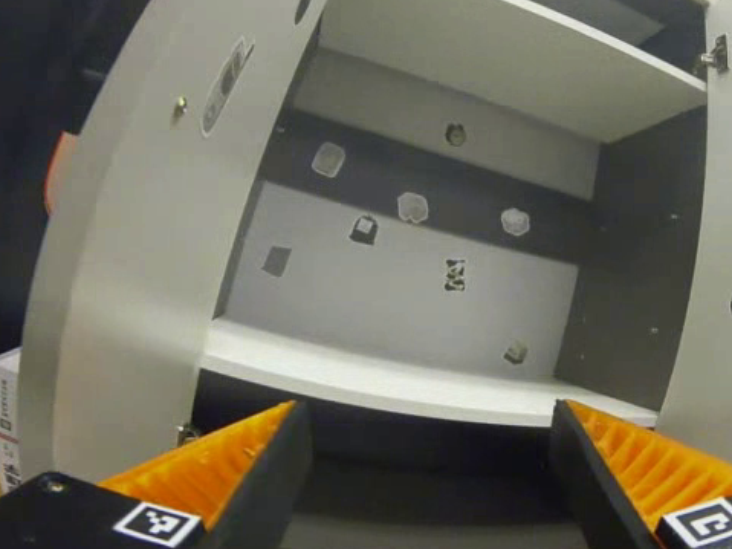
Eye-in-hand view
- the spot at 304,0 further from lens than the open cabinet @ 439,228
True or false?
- false
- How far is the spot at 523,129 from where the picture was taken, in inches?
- Roughly 27.1 inches.
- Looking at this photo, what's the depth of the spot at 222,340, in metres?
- Close to 0.452 metres.
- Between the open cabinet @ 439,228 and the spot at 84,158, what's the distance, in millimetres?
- About 587 millimetres, straight-line.
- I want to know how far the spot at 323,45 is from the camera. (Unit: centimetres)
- About 63.1 centimetres from the camera.
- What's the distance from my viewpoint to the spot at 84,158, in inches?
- The camera is 4.8 inches from the spot at 84,158.
